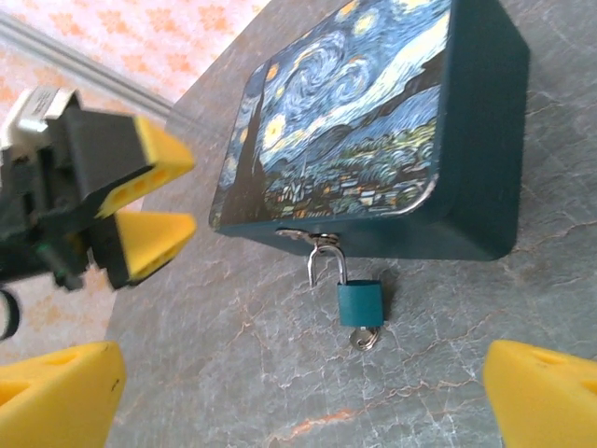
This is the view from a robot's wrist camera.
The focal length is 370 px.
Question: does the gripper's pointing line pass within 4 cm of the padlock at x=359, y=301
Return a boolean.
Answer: false

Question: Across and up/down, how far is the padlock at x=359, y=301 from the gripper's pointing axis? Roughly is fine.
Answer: It's 3 cm to the right and 5 cm down in the gripper's frame.

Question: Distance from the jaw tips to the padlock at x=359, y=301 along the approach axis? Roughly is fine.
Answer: 9 cm in the pointing direction.

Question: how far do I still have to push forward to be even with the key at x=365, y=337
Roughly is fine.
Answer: That'd be 9 cm.

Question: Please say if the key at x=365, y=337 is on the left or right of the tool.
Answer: Right!

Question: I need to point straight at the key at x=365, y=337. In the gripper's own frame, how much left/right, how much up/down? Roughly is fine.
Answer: The sideways and vertical offset from the gripper's axis to the key at x=365, y=337 is 4 cm to the right and 8 cm down.

